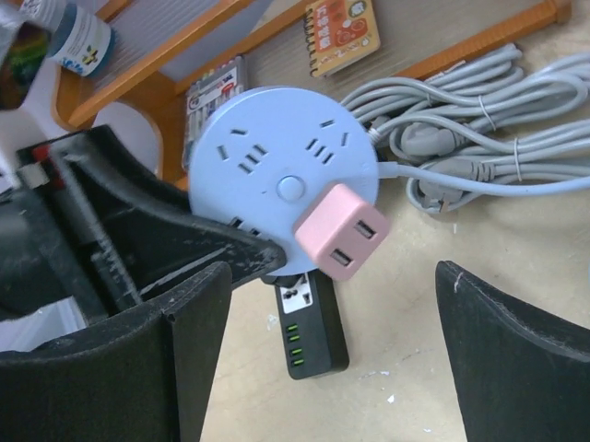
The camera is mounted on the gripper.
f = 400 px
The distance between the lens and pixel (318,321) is 36.1 cm.
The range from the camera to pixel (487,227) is 31.9 cm.
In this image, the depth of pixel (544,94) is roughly 28.0 cm.
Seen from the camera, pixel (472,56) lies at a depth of 34.5 cm.
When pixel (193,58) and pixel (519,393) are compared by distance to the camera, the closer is pixel (519,393).
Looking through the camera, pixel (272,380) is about 41.2 cm away.
